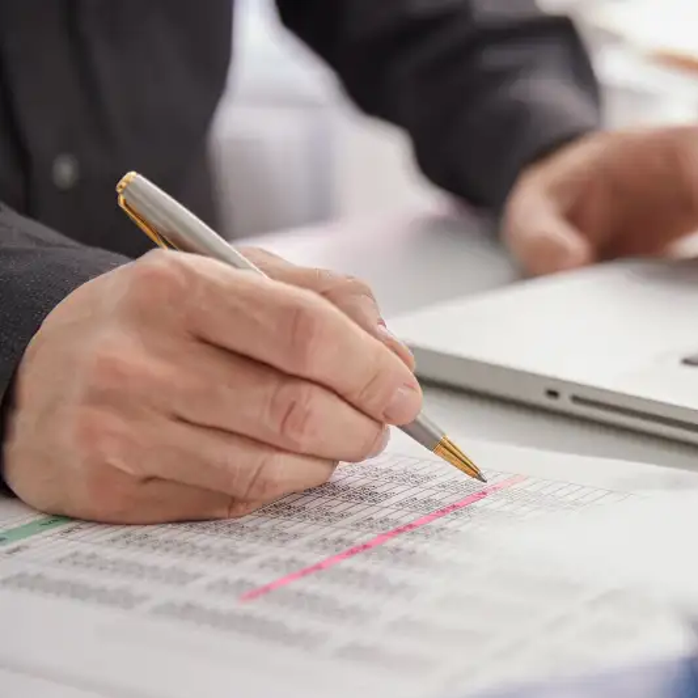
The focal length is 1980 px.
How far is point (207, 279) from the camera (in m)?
0.505
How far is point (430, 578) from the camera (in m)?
0.470
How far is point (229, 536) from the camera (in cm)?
50.3
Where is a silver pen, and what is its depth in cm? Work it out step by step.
Pixel: (214, 245)
Endpoints: (122, 180), (486, 481)
Size in pixels = √((486 − 122)² + (481 − 180)²) = 472 px
Actual size ≈ 12.5 cm
Distance from the camera = focal length × actual size / size in pixels = 1980 × 12.5 / 472 = 52.4 cm
